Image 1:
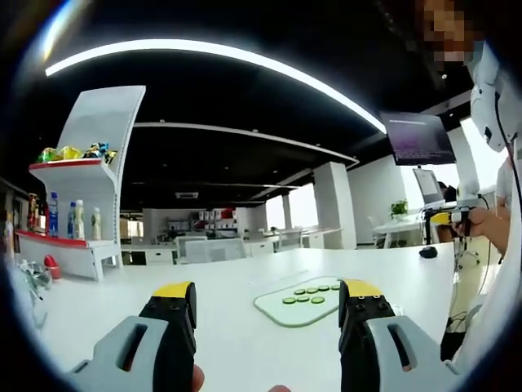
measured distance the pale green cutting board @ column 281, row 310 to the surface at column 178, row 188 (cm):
578
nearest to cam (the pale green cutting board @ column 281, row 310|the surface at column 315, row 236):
pale green cutting board @ column 281, row 310
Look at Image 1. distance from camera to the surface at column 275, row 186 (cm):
587
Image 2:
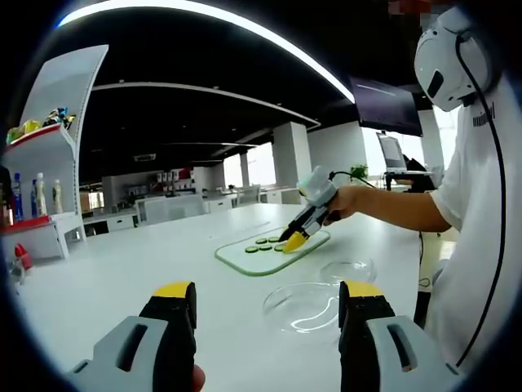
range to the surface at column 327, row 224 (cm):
41
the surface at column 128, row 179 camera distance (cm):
477
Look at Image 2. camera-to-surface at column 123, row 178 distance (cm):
465
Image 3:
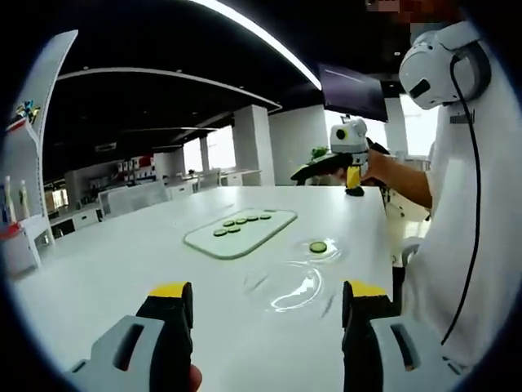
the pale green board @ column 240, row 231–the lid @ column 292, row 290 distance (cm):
23
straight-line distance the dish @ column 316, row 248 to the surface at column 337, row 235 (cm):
8
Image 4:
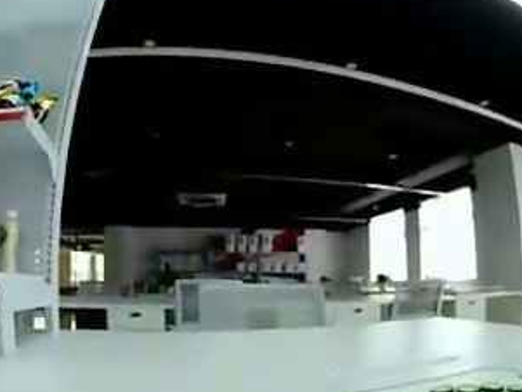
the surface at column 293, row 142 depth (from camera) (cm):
469
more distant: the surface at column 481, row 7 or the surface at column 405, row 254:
surface at column 405, row 254
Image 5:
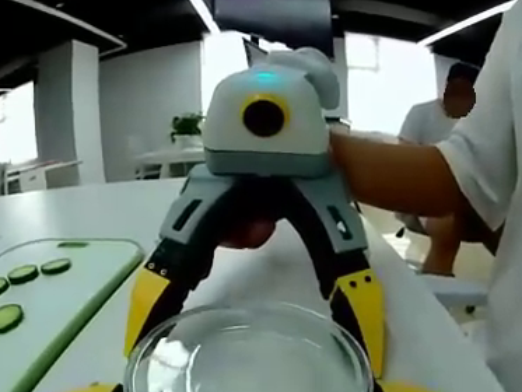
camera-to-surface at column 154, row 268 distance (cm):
15
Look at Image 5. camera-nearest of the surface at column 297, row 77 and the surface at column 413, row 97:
surface at column 297, row 77
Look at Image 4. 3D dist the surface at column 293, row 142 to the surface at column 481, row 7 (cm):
291
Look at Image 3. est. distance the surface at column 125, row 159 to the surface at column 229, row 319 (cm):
668
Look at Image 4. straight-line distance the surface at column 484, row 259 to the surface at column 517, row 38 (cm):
292
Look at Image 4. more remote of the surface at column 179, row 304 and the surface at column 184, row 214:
surface at column 184, row 214
